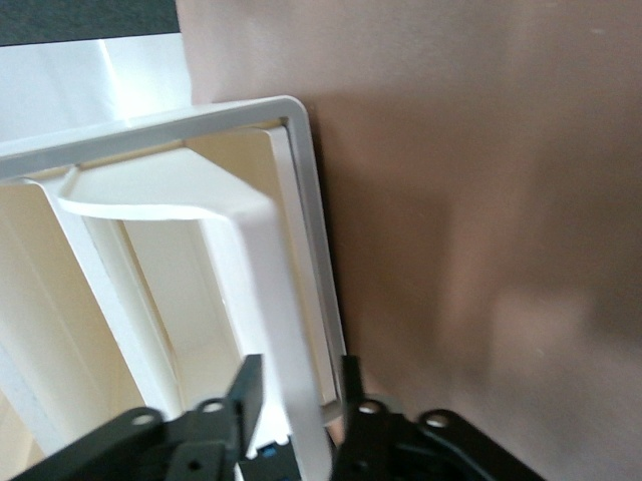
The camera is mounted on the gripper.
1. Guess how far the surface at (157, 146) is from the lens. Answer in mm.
Approximately 226 mm
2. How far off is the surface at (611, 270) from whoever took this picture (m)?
Approximately 0.115 m
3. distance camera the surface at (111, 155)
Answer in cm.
Approximately 21.2 cm
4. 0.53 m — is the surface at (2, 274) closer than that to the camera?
Yes
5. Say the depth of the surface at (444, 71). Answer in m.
Approximately 0.151 m
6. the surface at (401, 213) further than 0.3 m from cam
No
